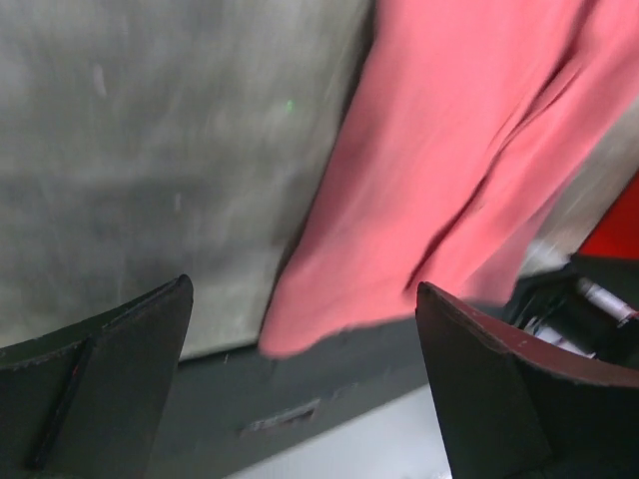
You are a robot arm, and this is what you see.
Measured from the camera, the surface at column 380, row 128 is 5.9in away.
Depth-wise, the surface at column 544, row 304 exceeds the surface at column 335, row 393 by 6.3in.
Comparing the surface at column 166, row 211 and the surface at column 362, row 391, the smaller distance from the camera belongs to the surface at column 166, row 211.
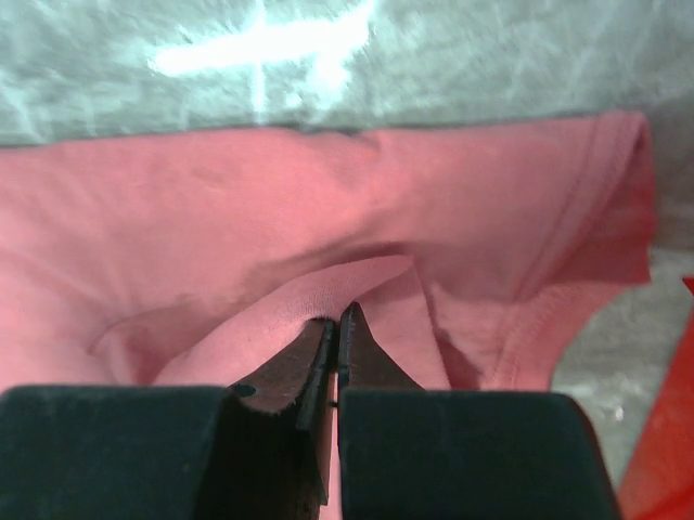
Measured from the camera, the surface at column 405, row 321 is 6.5in away.
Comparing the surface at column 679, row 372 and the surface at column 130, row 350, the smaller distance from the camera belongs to the surface at column 679, row 372.
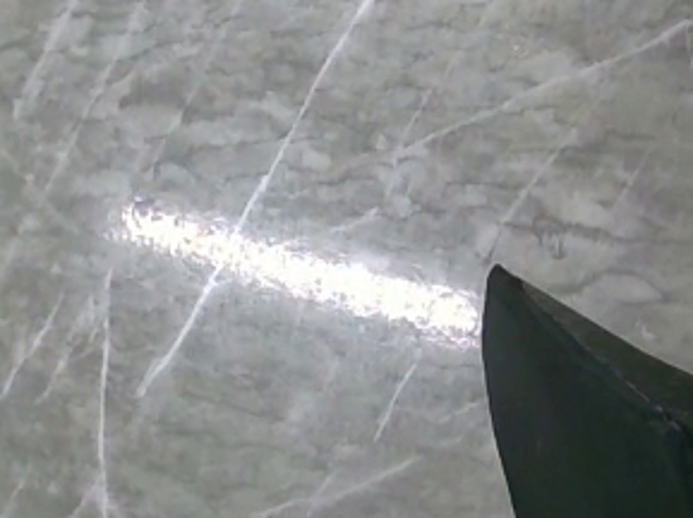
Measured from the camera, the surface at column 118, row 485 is 14.3in away.
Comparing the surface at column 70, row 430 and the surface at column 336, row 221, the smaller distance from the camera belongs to the surface at column 336, row 221.
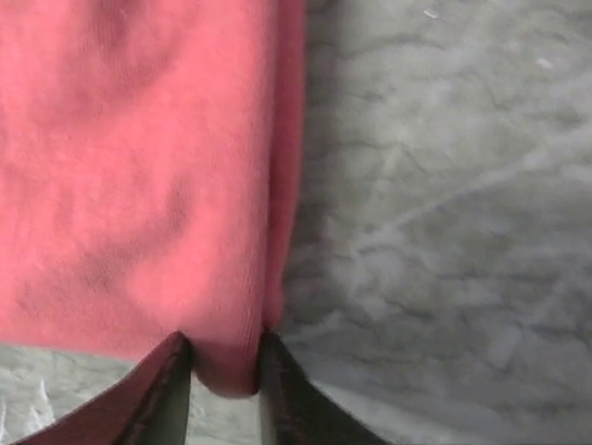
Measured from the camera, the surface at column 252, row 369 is 5.4in away.
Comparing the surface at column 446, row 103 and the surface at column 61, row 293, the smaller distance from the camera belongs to the surface at column 446, row 103.
